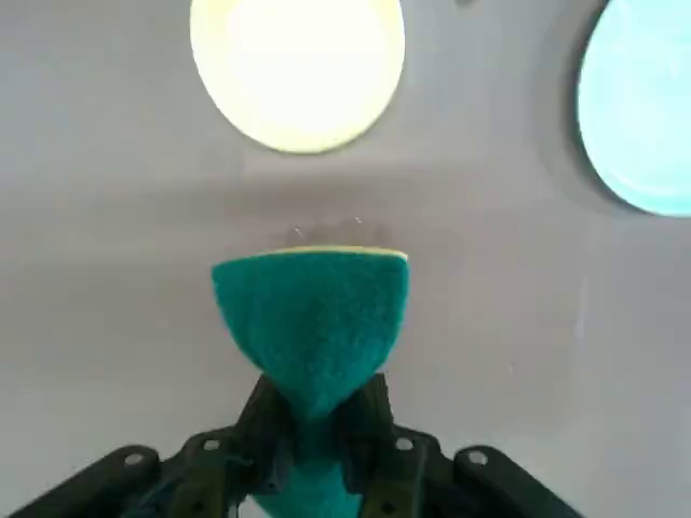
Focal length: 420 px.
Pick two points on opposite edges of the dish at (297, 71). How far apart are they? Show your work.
True size ≈ 11.5 cm
Edges: (201, 77), (400, 77)
Size in pixels = 400 - 201 = 199 px
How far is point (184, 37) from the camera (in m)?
0.27
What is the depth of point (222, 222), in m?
0.31
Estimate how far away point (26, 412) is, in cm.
36.7
